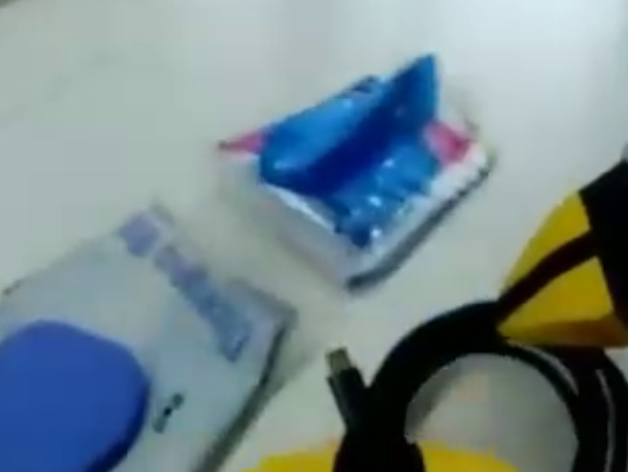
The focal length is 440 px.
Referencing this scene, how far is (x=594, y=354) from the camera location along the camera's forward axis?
0.448ft

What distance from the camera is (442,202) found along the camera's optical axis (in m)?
0.209

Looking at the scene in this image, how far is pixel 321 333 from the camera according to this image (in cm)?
16.8

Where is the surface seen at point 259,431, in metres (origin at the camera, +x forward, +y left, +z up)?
(0.141, 0.021, -0.068)

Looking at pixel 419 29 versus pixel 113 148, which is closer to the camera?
pixel 113 148

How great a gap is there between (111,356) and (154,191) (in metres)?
0.103

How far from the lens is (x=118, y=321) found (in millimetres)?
160

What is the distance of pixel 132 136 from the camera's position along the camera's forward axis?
264mm

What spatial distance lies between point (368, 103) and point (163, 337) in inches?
5.81

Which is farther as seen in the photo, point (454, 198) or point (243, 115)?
point (243, 115)

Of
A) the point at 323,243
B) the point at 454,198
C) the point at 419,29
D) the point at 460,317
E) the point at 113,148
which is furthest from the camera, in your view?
the point at 419,29

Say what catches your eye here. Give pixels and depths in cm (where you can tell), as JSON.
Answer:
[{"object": "coiled black cable", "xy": [522, 436]}, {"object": "white worktop", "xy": [111, 87], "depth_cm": 31.4}]

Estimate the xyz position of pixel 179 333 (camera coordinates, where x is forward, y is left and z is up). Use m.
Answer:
(0.157, 0.052, -0.036)

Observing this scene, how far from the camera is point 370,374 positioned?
0.155 metres

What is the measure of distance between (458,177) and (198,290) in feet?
0.473

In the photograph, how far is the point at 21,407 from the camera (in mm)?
131

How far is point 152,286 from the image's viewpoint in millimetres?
169

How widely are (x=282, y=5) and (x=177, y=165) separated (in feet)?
0.944
